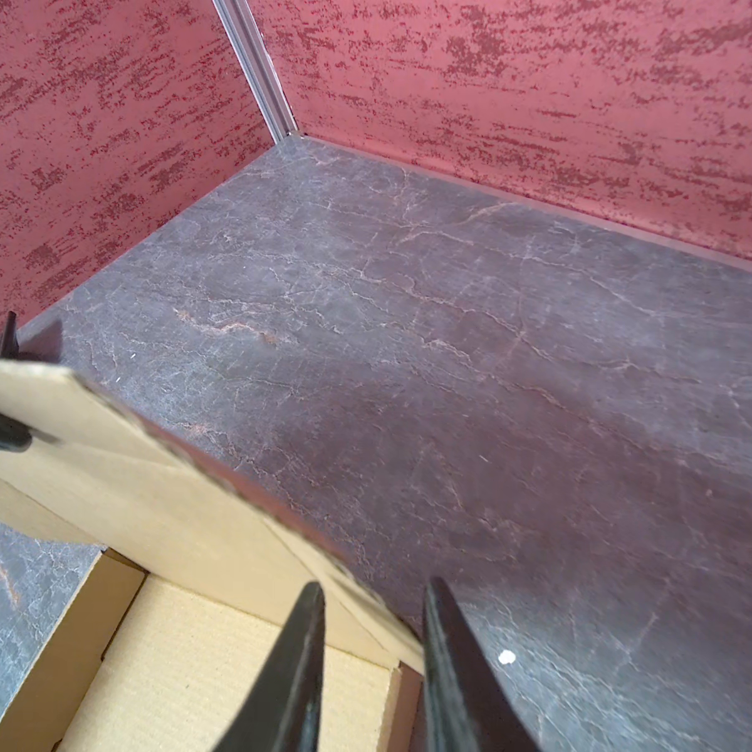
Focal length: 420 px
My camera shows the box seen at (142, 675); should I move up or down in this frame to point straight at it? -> down
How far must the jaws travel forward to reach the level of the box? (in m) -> 0.078
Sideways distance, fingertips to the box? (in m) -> left 0.124
